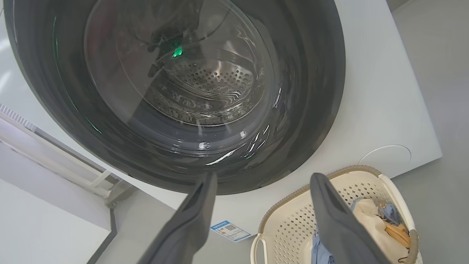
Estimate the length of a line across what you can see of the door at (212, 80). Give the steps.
Real span ≈ 45.7 cm
Opposite edges: (26, 80), (344, 80)
Span in pixels = 344 - 26 = 318 px
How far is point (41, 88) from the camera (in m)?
0.35
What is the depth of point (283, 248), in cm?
52.6
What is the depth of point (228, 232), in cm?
65.3
